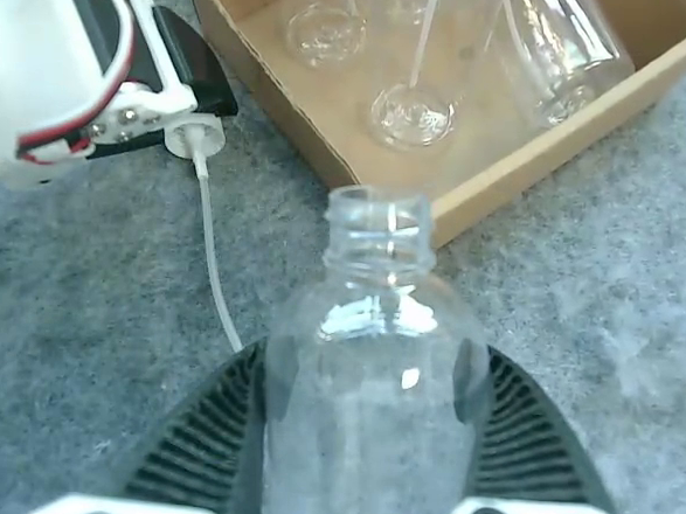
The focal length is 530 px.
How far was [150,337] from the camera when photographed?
18.6cm

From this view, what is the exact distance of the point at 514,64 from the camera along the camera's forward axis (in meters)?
0.23

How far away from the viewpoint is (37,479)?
170mm

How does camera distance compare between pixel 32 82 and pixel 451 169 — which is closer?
pixel 32 82

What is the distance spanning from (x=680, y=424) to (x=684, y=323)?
3.6 centimetres

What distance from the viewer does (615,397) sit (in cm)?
17.7

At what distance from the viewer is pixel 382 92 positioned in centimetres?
22.6

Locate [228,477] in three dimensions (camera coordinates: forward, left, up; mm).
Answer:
(89, 19, -36)

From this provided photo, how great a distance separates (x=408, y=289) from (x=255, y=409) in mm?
38

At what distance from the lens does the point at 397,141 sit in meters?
0.22

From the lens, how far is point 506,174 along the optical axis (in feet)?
0.54

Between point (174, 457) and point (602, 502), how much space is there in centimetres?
6.6

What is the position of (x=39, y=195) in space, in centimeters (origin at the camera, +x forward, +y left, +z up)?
(20.8, 11.8, 2.4)

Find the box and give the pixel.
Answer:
(554, 150)

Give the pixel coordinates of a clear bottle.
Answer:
[373, 354]

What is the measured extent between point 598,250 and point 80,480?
196 millimetres

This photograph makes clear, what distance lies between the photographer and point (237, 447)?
9.4cm

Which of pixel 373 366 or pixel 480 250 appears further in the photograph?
pixel 480 250

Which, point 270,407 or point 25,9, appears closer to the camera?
point 270,407
